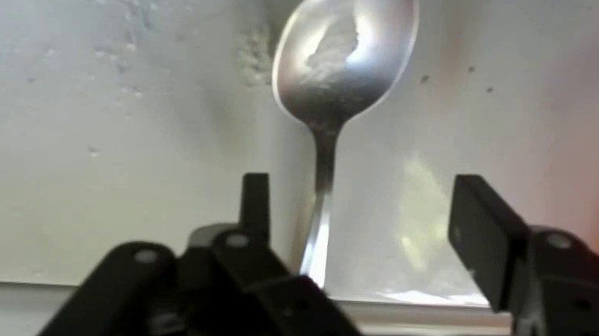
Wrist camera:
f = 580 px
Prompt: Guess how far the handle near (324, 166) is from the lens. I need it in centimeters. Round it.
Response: 18 cm

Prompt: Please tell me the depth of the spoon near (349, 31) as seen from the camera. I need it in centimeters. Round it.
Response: 16 cm

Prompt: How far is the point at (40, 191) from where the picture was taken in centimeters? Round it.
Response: 16 cm

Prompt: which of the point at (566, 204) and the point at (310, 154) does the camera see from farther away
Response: the point at (566, 204)

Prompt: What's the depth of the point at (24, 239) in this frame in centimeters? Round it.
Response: 17 cm

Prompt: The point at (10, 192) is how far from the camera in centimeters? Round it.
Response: 16 cm

